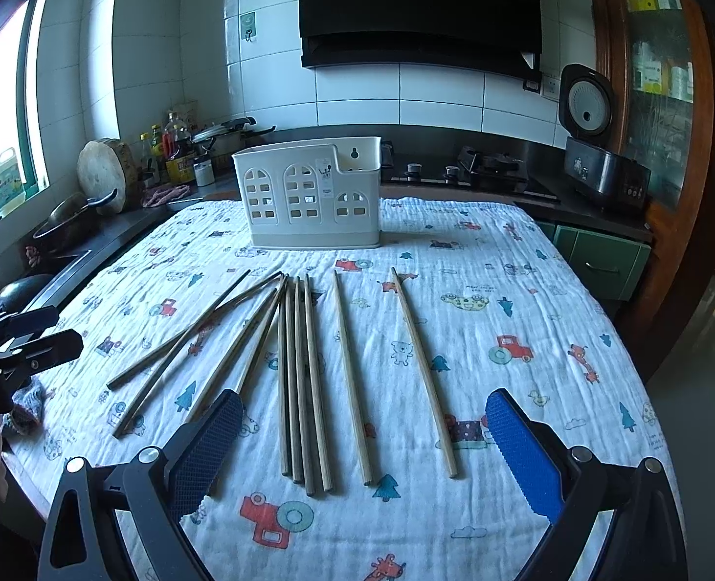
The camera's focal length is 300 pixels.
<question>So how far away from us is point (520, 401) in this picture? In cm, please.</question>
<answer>around 19.6 centimetres</answer>
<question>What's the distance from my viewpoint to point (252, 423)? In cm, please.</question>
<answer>around 19.4 centimetres</answer>
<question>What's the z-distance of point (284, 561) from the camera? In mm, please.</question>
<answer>around 114 millimetres</answer>
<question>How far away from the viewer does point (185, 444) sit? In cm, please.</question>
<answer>around 6.7 centimetres</answer>
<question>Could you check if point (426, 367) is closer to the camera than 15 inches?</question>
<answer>yes</answer>
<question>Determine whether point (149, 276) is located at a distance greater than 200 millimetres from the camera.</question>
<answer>yes</answer>
